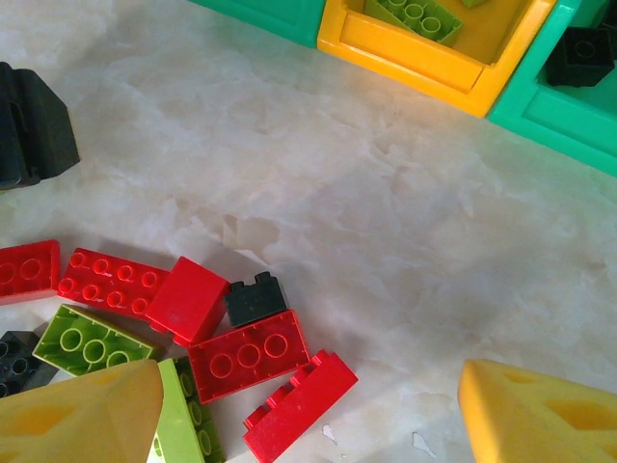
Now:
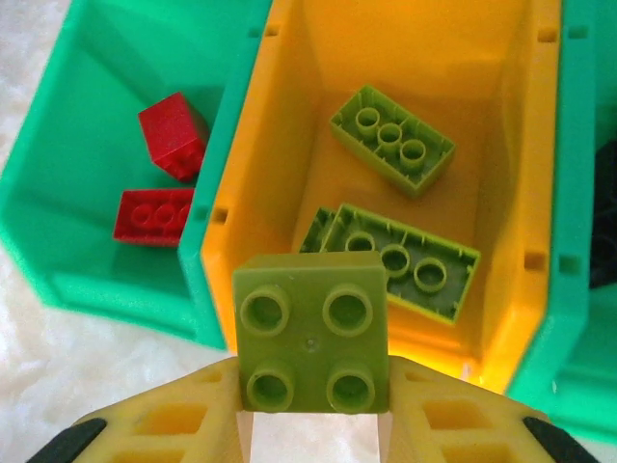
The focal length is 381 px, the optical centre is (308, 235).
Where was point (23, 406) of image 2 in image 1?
[113, 70]
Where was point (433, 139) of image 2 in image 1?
out of view
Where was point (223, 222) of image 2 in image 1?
out of view
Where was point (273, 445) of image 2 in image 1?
[312, 134]
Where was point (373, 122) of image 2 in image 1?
out of view
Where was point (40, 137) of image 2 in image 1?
out of view
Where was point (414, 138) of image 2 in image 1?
out of view
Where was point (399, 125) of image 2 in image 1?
out of view
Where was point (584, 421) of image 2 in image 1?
[542, 118]
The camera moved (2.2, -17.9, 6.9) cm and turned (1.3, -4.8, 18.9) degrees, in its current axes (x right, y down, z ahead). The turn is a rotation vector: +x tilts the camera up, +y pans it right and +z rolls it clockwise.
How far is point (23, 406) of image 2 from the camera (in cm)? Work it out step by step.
In image 1: (113, 70)
Lens distortion: small
Without the rotation = (113, 70) rotated by (-1.3, 4.8, -18.9) degrees = (114, 150)
Disparity in y = 150 − 406 = -256 px
Pixels from centre = 150 − 235 = -85 px
Depth = (focal length × move down − pixels from centre × move ahead) / disparity = (381 × (-17.9) − (-85) × 6.9) / (-256) = (-6819.9 − (-586.5)) / (-256) = -6233.4 / (-256) = 24.3 cm
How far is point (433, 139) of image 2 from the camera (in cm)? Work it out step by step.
In image 1: out of view, so can't triangulate
Estimated depth ≈ 20.0 cm
